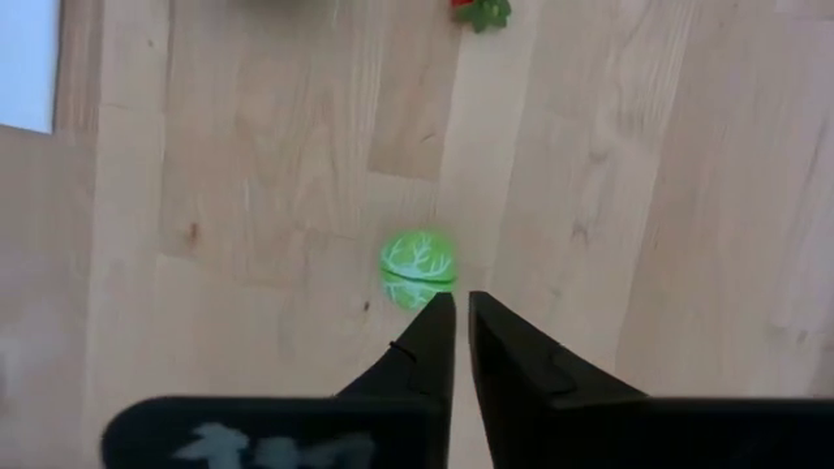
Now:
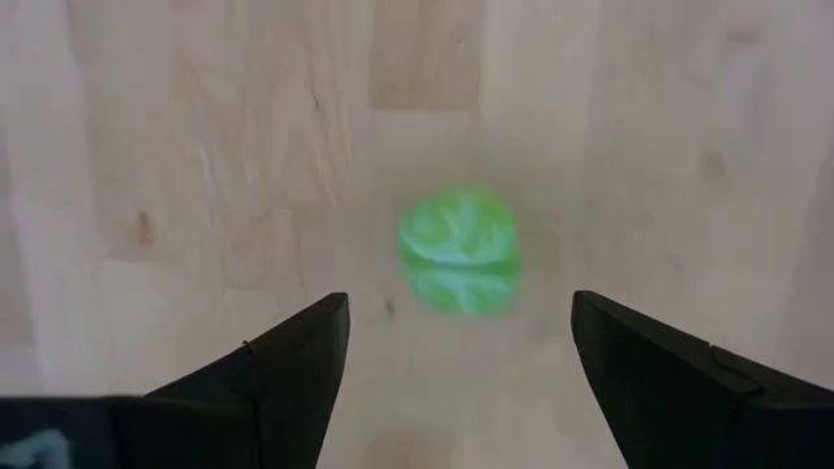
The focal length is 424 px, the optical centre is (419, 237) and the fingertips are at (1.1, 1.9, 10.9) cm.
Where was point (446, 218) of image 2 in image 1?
[412, 247]
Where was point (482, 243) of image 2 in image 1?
[433, 265]
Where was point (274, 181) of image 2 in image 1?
[295, 213]
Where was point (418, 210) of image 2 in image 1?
[395, 241]
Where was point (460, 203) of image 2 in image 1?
[422, 238]
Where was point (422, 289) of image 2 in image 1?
[393, 294]
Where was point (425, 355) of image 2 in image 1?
[387, 341]
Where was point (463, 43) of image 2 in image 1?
[434, 137]
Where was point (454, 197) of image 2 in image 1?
[418, 234]
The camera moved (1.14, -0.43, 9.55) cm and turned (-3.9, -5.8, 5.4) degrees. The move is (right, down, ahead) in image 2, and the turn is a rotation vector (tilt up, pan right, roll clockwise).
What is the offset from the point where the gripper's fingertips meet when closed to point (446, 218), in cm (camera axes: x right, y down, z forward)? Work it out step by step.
Match in image 1: (412, 247)
Lens distortion: small
With the camera's turn undone = (412, 247) rotated by (3.9, 5.8, -5.4) degrees = (455, 217)
Disparity in x = 455 - 446 = 9 px, too small to triangulate
Depth: about 15.8 cm
Right of the camera = (x - centre x) * depth / focal length = (446 - 419) * 15.8 / 424 = 1.0 cm
Down from the camera = (y - centre y) * depth / focal length = (218 - 237) * 15.8 / 424 = -0.7 cm
From the fingertips = (right, down, depth) - fingertips = (1.0, -0.7, 15.8) - (1.1, 1.9, 10.9) = (-0.1, -2.6, 4.9) cm
Is that point where the fingertips would close? no
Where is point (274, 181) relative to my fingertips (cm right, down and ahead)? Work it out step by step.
Match in image 1: (295, 213)
Lens distortion: small
With the camera's turn undone = (295, 213) rotated by (3.9, 5.8, -5.4) degrees = (337, 194)
Disparity in x = 337 - 274 = 63 px
Pixels from centre = 337 - 419 = -82 px
Depth = (focal length * move right - pixels from centre * move ahead) / disparity = (424 * 1.14 - (-82) * 9.55) / 63 = (483.36 - (-783.1)) / 63 = 1266.46 / 63 = 20.1 cm
Right of the camera = (x - centre x) * depth / focal length = (274 - 419) * 20.1 / 424 = -6.9 cm
Down from the camera = (y - centre y) * depth / focal length = (181 - 237) * 20.1 / 424 = -2.7 cm
From the fingertips = (right, down, depth) - fingertips = (-6.9, -2.7, 20.1) - (1.1, 1.9, 10.9) = (-8.0, -4.6, 9.2) cm
Is that point where the fingertips would close? no
